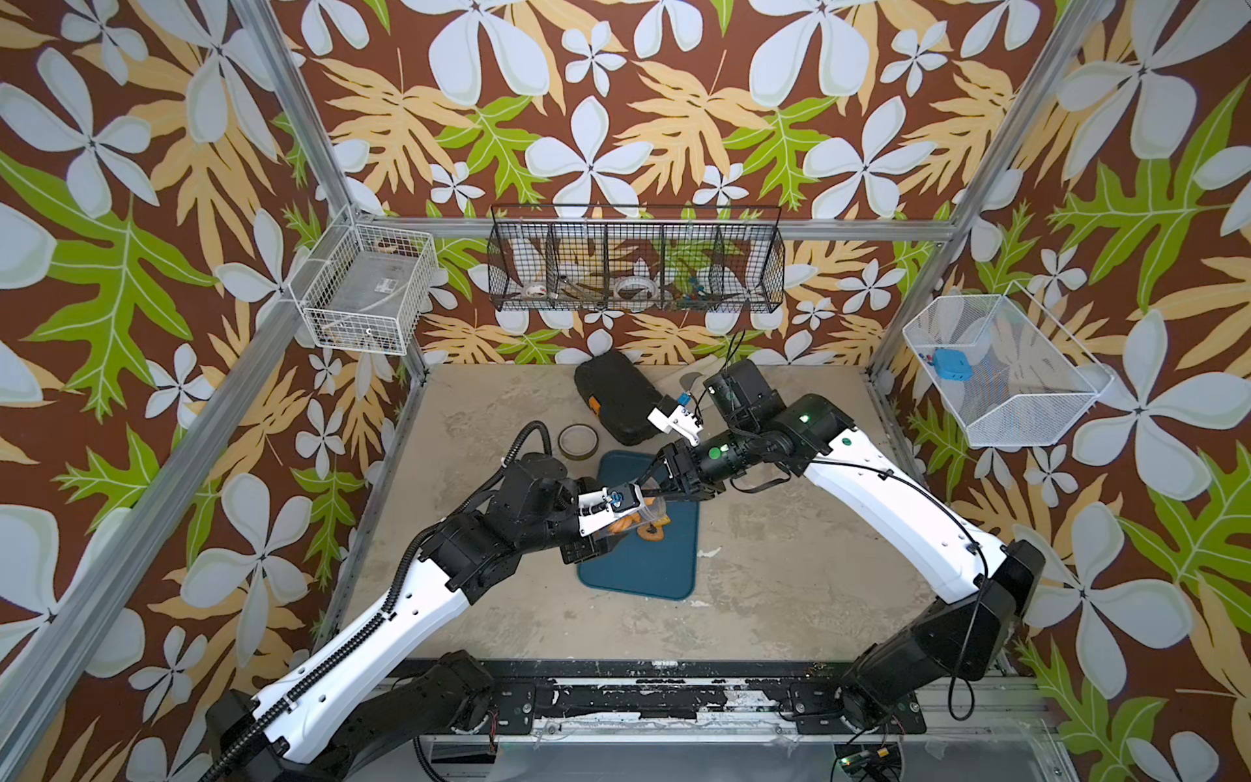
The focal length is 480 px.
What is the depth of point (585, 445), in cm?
107.8
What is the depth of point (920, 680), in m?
0.554
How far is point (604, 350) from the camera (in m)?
1.237
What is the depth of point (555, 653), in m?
0.814
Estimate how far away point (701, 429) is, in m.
0.656
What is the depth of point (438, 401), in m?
1.188
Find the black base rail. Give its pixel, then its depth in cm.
(516, 697), 76.4 cm
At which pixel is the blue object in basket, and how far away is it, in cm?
(948, 363), 87.7 cm
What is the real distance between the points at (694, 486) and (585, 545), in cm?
16.2
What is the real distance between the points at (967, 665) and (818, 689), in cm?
38.7
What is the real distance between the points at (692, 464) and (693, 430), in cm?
7.3
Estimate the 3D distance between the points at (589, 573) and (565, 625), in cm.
9.8
